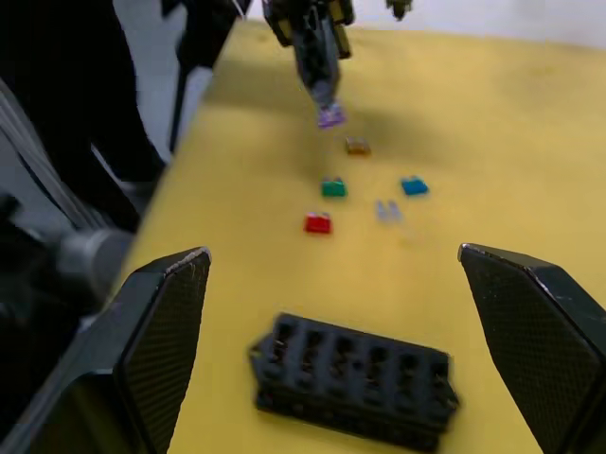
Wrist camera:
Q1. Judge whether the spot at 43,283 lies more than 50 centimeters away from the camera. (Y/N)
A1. N

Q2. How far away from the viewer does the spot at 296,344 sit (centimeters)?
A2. About 18.0 centimeters

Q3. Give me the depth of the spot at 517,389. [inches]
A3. About 3.1 inches

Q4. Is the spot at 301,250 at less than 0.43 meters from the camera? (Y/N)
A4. Y

